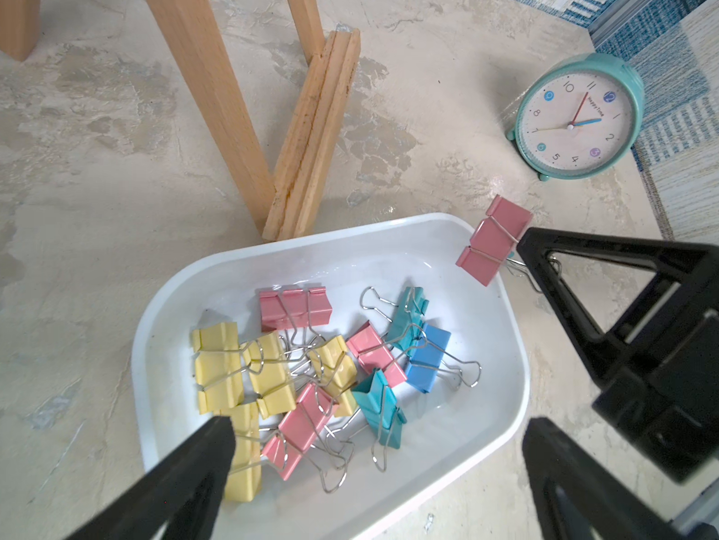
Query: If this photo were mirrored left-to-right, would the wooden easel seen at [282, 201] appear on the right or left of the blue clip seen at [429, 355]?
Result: right
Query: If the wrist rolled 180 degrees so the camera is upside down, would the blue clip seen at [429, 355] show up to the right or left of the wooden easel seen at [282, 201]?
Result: left
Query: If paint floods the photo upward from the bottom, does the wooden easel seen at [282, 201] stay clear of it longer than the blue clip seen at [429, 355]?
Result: yes
